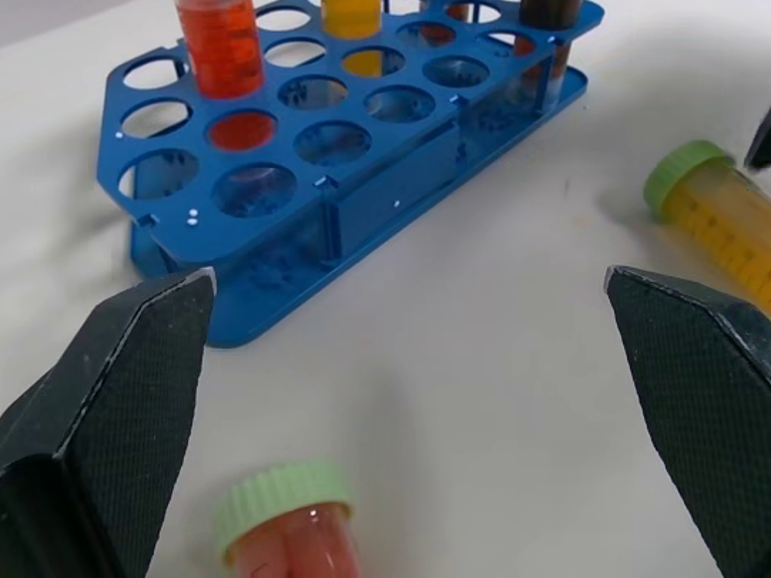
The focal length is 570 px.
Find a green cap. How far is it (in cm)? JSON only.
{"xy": [284, 489], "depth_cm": 13.7}
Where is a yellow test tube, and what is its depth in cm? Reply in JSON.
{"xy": [696, 192], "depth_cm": 21.0}
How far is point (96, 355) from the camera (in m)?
0.066
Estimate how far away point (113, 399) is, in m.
0.064
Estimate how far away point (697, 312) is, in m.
0.076
